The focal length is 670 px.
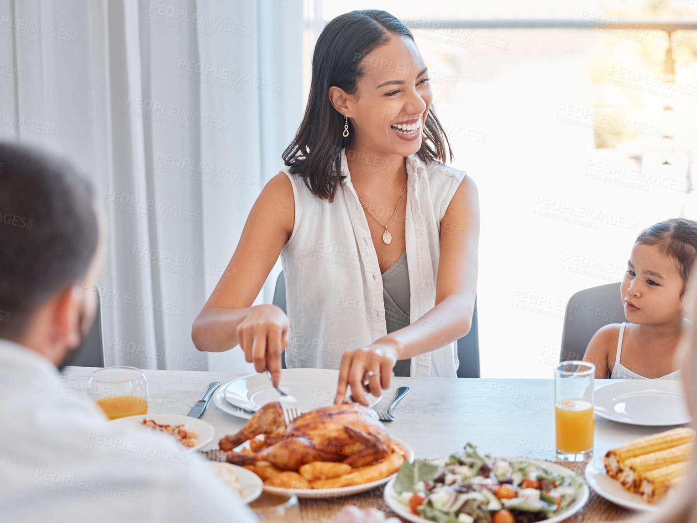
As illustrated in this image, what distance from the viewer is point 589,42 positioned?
113 inches

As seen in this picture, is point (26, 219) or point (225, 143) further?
point (225, 143)

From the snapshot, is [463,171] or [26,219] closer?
[26,219]

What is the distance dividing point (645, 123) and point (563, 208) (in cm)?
51

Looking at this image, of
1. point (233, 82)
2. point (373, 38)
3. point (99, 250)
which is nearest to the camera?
point (99, 250)

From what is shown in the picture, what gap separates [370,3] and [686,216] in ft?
5.46

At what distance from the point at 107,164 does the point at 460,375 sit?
177 centimetres

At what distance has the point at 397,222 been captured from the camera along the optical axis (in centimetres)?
207

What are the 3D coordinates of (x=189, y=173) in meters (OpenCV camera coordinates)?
(-0.67, -0.37, 2.86)

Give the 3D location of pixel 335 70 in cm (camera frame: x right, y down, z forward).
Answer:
(-4, -55, 194)

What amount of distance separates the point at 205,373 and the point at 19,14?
206 centimetres

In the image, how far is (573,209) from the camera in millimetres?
2978

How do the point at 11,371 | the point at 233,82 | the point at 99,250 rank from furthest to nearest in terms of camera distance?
the point at 233,82 > the point at 99,250 > the point at 11,371

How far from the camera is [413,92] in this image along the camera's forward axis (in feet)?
6.12

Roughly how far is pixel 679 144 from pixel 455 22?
1.11 meters

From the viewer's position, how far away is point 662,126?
2905 mm

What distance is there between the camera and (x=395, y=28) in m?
1.89

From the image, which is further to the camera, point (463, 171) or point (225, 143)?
point (225, 143)

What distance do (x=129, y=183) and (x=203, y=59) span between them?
0.61 meters

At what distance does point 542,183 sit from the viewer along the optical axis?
297cm

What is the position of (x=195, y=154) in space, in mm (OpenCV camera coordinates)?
(-646, -450, 2855)

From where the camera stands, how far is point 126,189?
2.90m

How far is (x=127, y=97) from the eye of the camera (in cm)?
284
